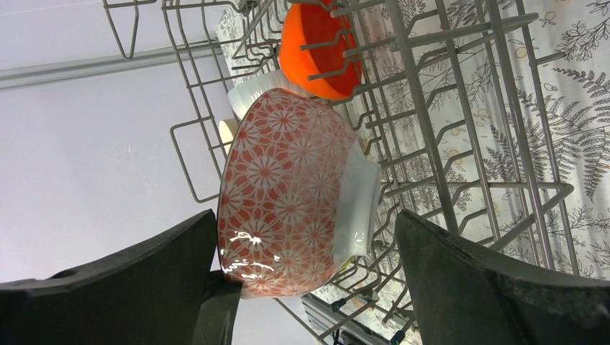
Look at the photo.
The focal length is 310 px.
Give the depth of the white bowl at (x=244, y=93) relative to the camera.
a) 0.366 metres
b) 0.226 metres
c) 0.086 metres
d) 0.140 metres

a)

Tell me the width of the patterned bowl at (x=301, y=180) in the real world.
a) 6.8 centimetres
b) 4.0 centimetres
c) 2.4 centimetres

a)

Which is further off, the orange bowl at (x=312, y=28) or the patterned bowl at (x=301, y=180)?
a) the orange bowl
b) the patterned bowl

a)

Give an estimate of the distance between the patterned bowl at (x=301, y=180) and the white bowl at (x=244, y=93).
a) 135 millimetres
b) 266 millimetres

b)

